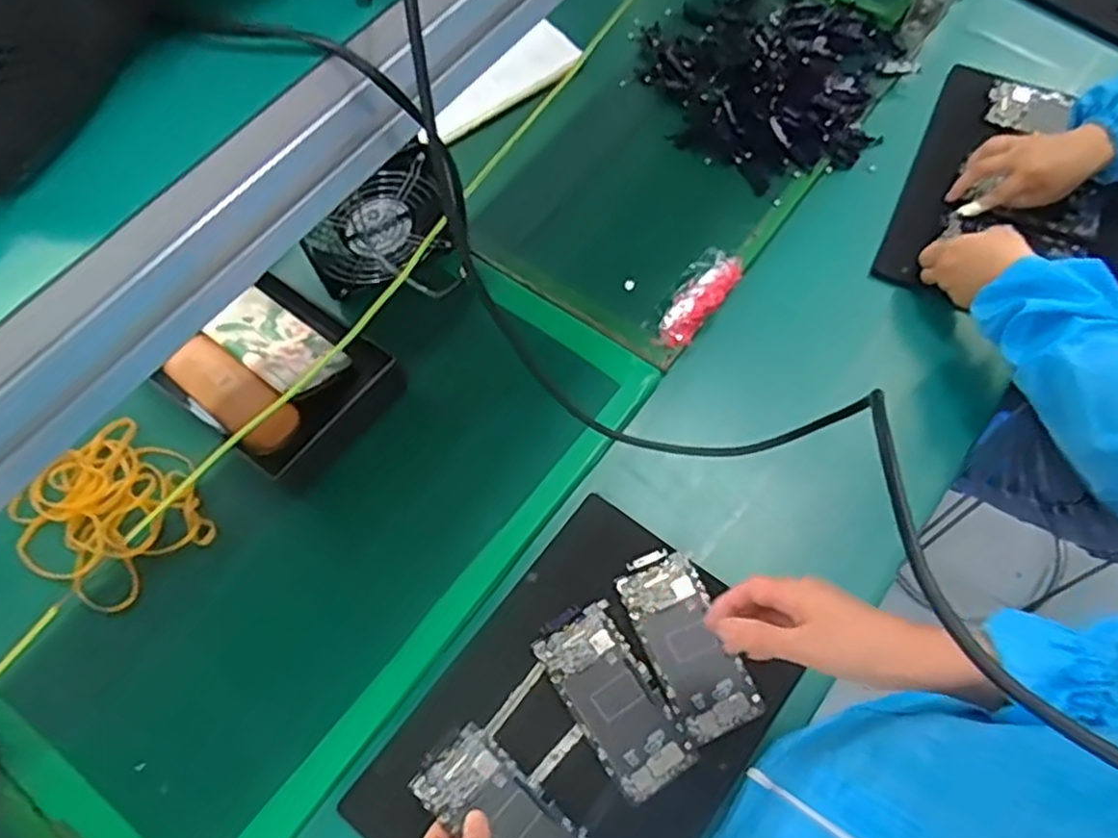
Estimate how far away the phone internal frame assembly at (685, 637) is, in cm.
65.3
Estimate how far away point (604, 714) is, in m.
0.642
